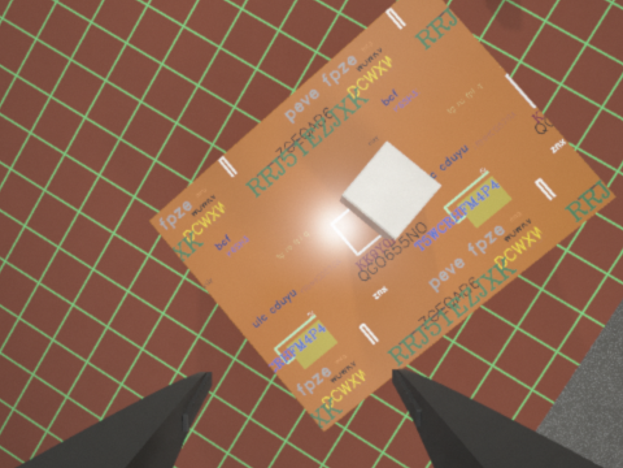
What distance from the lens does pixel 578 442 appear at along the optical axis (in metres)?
1.172

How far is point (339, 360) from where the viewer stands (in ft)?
0.725

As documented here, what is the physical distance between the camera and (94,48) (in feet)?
1.053

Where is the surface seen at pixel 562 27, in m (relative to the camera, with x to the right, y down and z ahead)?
(0.231, -0.189, 0.298)

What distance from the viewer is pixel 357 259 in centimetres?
22.0

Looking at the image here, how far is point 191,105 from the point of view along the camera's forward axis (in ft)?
1.038

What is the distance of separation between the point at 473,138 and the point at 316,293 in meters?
0.149

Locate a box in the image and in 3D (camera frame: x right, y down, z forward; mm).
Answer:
(332, 263), at (15, 21, 221)

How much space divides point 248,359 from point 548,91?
381mm

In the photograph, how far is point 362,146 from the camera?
0.219m

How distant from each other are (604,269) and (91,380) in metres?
0.509

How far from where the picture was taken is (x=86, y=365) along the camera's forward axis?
12.73 inches

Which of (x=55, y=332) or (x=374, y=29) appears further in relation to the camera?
(x=55, y=332)

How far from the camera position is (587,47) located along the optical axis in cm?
29.7

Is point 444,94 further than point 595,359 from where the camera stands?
No

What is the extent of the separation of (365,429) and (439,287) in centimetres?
18.2

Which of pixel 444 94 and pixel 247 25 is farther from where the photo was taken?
pixel 247 25

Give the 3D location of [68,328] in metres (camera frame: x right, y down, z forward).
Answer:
(-0.249, 0.097, 0.324)

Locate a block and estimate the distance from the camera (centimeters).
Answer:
[390, 193], 18.0 centimeters
